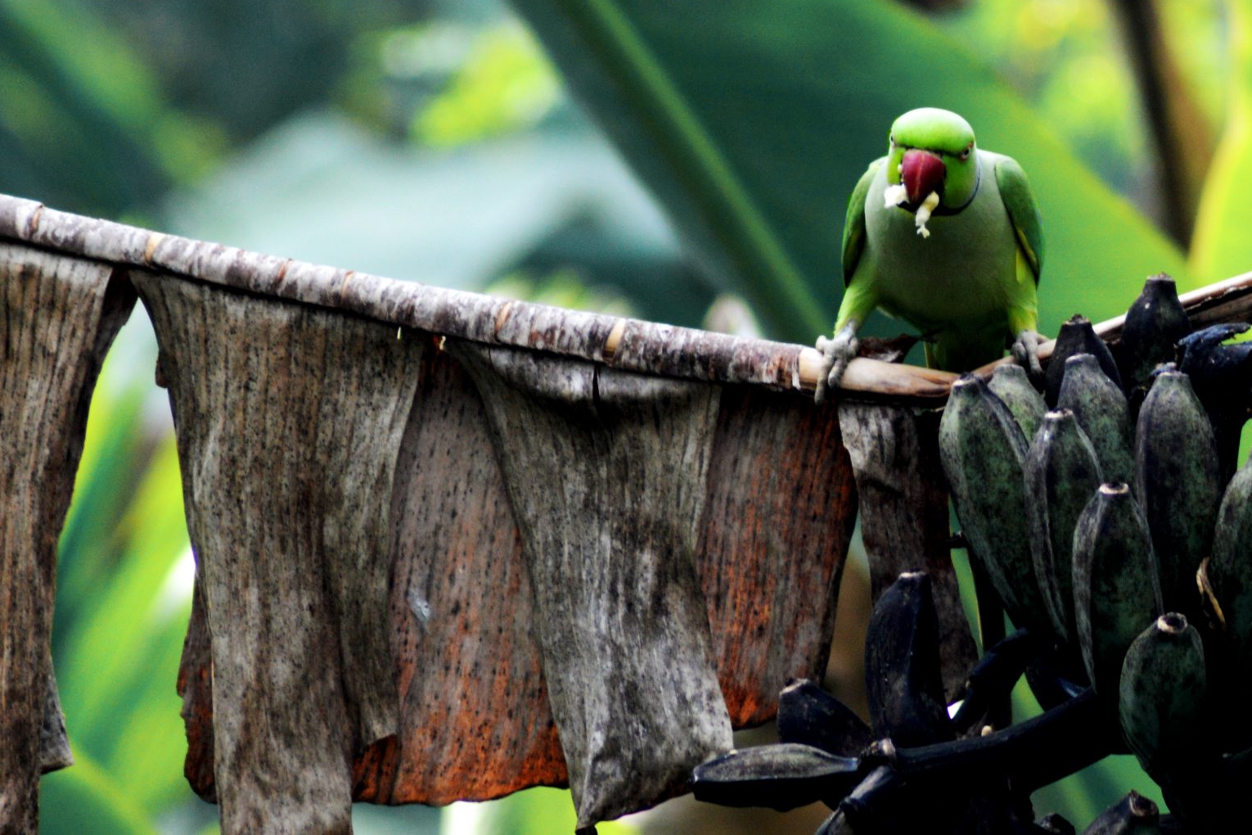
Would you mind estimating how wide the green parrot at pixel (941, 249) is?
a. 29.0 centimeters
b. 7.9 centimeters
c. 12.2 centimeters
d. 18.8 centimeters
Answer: c.
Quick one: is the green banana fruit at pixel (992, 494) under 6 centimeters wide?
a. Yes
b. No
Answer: a.
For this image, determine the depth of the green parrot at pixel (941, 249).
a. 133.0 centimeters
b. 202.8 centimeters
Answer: a.
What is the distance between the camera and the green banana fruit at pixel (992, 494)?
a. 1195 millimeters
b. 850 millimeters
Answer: a.
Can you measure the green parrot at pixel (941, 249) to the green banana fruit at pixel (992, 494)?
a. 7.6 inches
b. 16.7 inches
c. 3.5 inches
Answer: a.
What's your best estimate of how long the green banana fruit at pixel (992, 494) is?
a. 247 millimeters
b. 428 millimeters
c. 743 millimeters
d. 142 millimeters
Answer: d.
